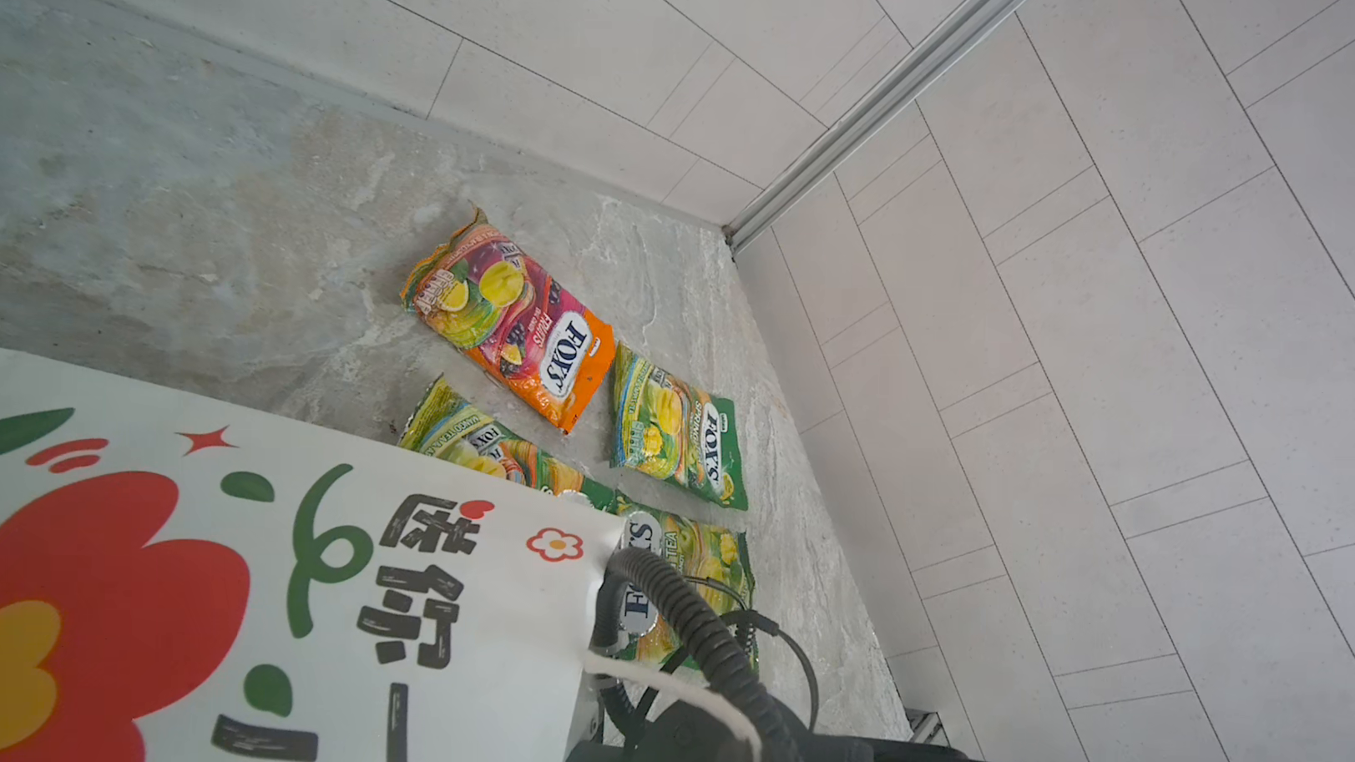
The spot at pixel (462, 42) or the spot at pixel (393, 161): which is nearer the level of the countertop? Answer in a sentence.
Of the spot at pixel (462, 42) and the spot at pixel (393, 161), the spot at pixel (393, 161) is lower.
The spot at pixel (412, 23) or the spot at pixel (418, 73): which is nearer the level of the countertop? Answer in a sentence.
Of the spot at pixel (412, 23) and the spot at pixel (418, 73), the spot at pixel (418, 73) is lower.
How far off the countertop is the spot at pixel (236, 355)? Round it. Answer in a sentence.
The spot at pixel (236, 355) is 0 centimetres above the countertop.
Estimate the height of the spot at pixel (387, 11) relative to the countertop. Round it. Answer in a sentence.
The spot at pixel (387, 11) is 6 centimetres above the countertop.
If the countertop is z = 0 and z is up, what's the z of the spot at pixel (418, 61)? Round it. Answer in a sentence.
The spot at pixel (418, 61) is 3 centimetres above the countertop.
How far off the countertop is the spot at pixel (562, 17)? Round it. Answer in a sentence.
Relative to the countertop, the height of the spot at pixel (562, 17) is 13 centimetres.
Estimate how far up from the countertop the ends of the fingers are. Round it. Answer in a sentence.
The tool tip's height over the countertop is 32 centimetres.
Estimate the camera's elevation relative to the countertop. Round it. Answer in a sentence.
The lens's height over the countertop is 40 centimetres.
